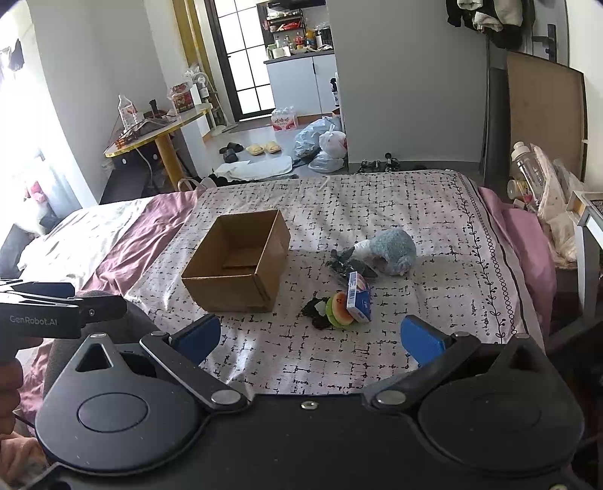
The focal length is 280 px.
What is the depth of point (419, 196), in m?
0.667
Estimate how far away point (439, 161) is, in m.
1.584
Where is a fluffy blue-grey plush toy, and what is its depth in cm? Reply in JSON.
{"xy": [392, 250], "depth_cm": 47.4}
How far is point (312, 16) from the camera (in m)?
2.199
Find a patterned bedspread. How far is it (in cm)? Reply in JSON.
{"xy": [466, 283], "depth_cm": 44.1}
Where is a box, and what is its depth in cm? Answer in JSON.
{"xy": [216, 283], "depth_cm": 43.4}
